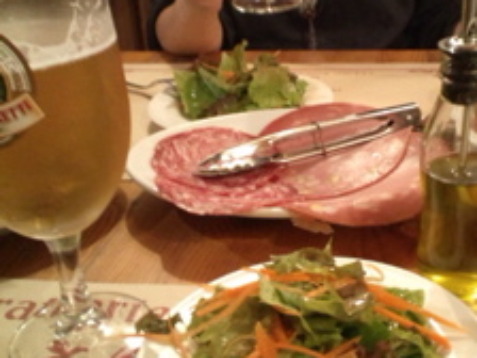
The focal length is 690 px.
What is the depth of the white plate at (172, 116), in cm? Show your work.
Edge pixels: (147, 114), (328, 85)
True size ≈ 17.9 cm
Apparent size = √((328 − 147)² + (114 − 85)²) = 183 px
Depth = focal length × true size / apparent size = 690 × 17.9 / 183 = 67.5 cm
